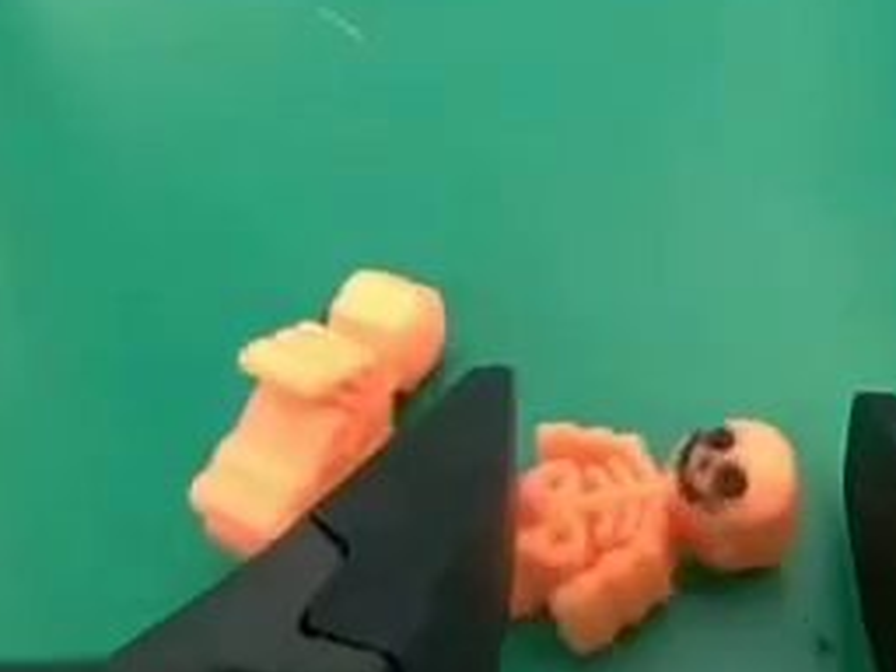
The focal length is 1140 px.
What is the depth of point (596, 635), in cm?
10.0
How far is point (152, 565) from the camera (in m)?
0.111
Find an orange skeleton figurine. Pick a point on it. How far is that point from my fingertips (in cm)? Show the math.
Where the fingertips would meet: pixel (673, 442), depth ≈ 10.9 cm
Orange skeleton figurine: pixel (341, 365), depth ≈ 10.8 cm
Forward = object depth - fingertip depth = 10.8 - 10.9 = -0.1 cm
Right of the fingertips ≈ -3.2 cm
Down from the fingertips ≈ -0.7 cm
Straight-line distance = sqrt(forward^2 + right^2 + down^2) = sqrt((-0.1)^2 + (-3.2)^2 + (-0.7)^2) = 3.3 cm
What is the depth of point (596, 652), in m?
0.103
